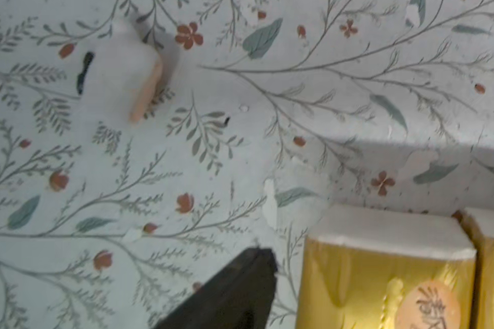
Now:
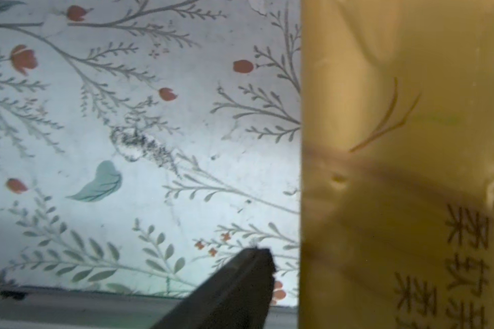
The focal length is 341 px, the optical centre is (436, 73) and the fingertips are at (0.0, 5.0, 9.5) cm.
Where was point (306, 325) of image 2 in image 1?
out of view
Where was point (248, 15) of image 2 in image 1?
[265, 230]
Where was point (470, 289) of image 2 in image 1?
out of view
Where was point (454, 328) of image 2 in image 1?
out of view
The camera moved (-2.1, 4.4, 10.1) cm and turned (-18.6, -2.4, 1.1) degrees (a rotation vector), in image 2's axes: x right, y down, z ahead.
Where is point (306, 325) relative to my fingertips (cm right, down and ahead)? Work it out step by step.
In image 1: out of view, so can't triangulate
Estimated depth ≈ 8.7 cm
Right of the camera ≈ -3.3 cm
Down from the camera ≈ 6.1 cm
From the fingertips = (right, down, depth) − fingertips = (-3.3, 6.1, 8.7) − (0.0, 5.0, 9.5) = (-3.3, 1.1, -0.8) cm
Would closing now pinch that exact spot? maybe
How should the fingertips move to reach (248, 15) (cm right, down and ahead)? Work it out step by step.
In image 1: (265, 230)
Lens distortion: small, but non-square pixels can throw off triangulation
Estimated depth ≈ 14.3 cm
Right of the camera = (x − centre x) × depth ÷ focal length = (248 − 436) × 14.3 ÷ 341 = -7.9 cm
Down from the camera = (y − centre y) × depth ÷ focal length = (15 − 73) × 14.3 ÷ 341 = -2.4 cm
From the fingertips = (right, down, depth) − fingertips = (-7.9, -2.4, 14.3) − (0.0, 5.0, 9.5) = (-7.9, -7.4, 4.8) cm
Would closing now pinch that exact spot? no
